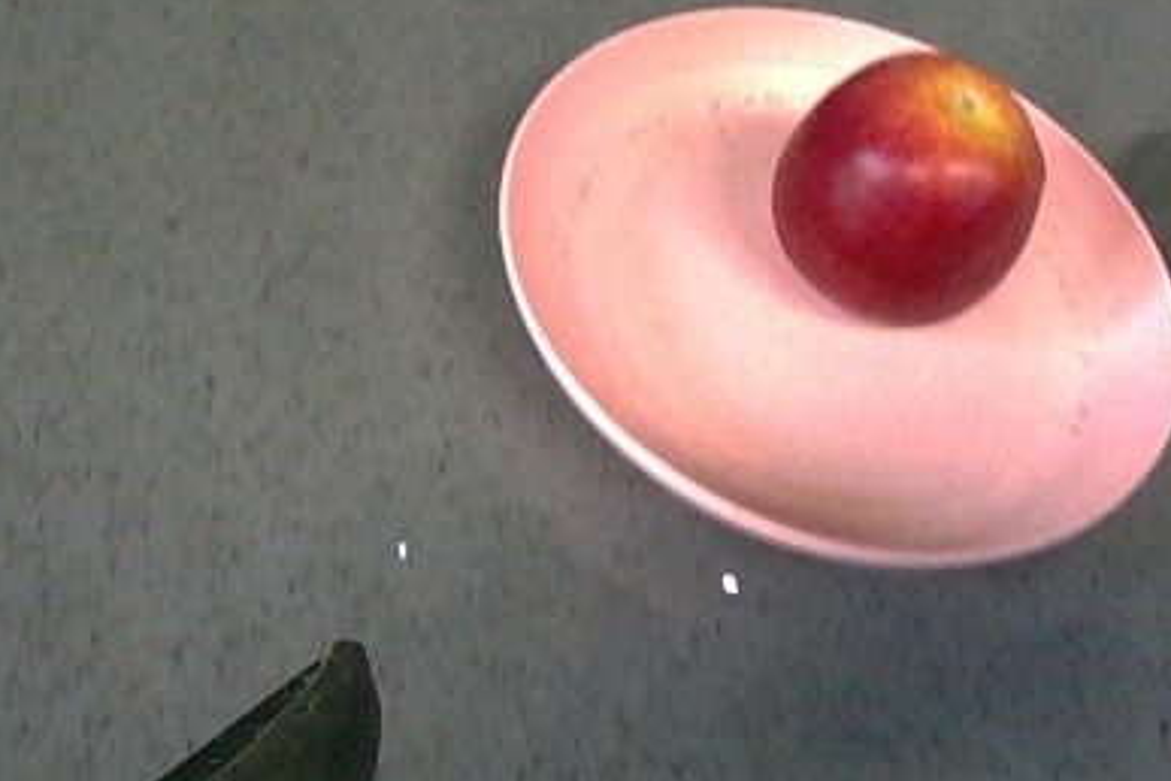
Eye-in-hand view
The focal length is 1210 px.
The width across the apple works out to 3.2 inches.
